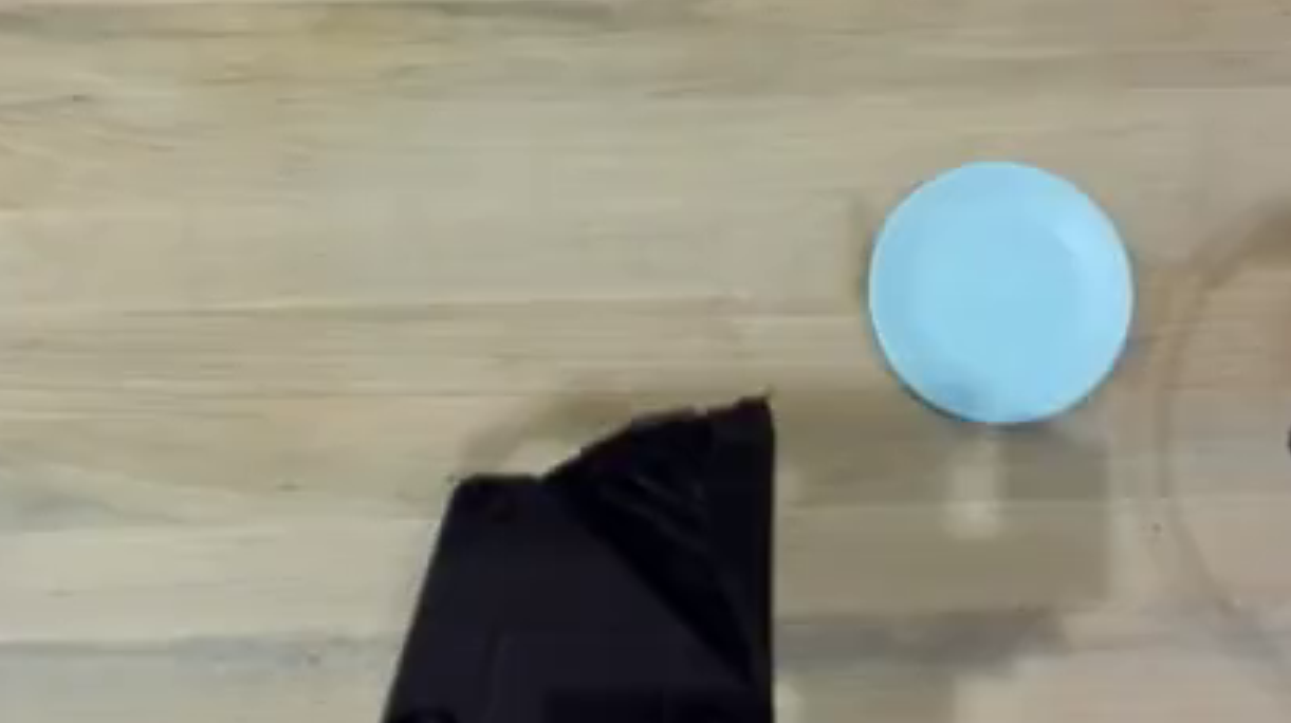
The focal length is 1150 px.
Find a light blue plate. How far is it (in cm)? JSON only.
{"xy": [997, 271], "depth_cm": 50.5}
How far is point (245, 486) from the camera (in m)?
0.491
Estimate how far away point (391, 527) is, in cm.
49.1
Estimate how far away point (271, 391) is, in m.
0.496
